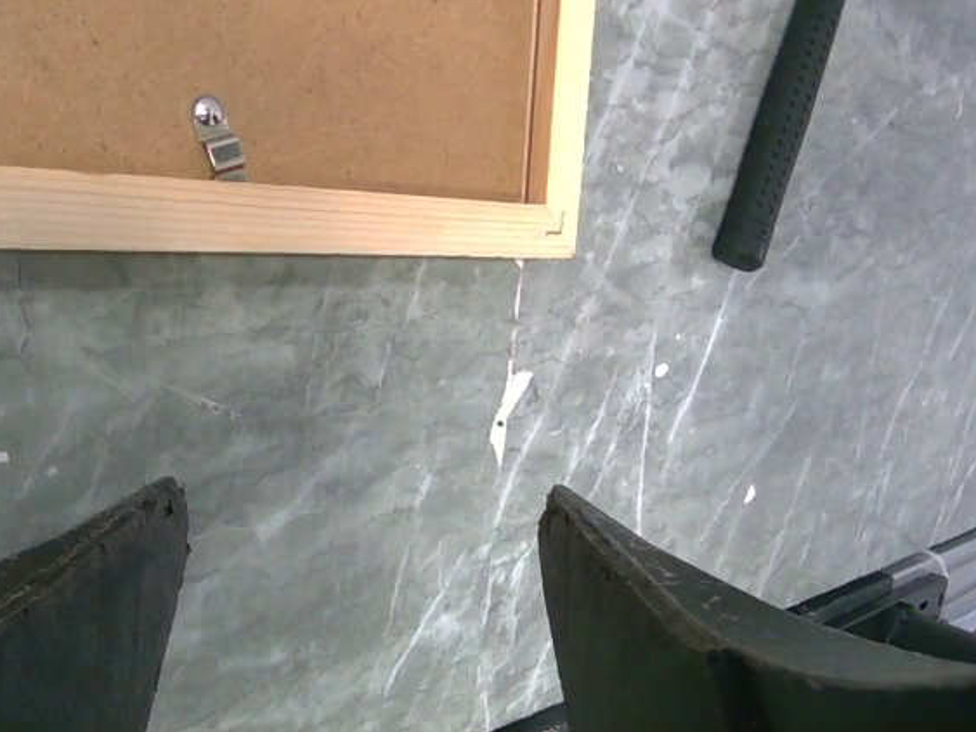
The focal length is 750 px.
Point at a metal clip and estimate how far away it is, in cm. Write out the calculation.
Location: (208, 117)
Endpoints: (202, 98), (234, 180)
Span in the image = sqrt((234 - 202)**2 + (180 - 98)**2) = 88 px
Physical span ~ 1.8 cm
Distance = focal length * physical span / span in the image = 750 * 1.8 / 88 = 15.3 cm
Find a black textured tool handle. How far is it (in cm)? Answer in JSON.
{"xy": [780, 124], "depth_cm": 29.2}
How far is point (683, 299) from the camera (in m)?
0.294
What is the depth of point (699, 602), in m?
0.087
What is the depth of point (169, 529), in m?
0.135
